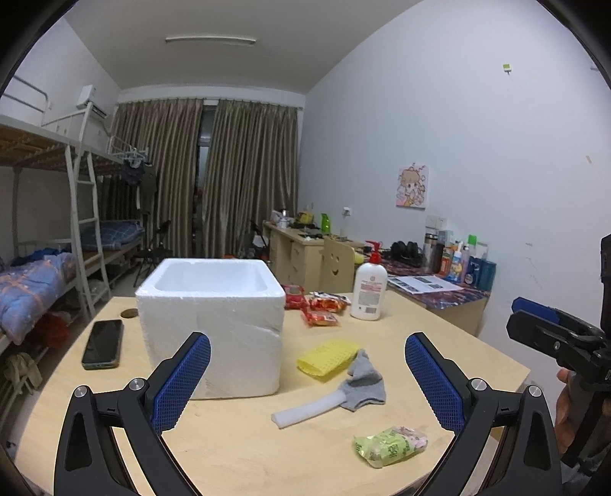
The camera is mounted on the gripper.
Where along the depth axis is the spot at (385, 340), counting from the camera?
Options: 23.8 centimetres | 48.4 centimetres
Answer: 48.4 centimetres
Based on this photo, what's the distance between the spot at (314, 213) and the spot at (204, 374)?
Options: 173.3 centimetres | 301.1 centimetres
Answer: 301.1 centimetres
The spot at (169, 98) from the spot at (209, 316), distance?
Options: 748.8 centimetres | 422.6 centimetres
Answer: 422.6 centimetres
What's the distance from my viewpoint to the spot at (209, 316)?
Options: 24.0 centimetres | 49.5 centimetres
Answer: 24.0 centimetres
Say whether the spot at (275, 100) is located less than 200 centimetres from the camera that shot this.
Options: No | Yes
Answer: No
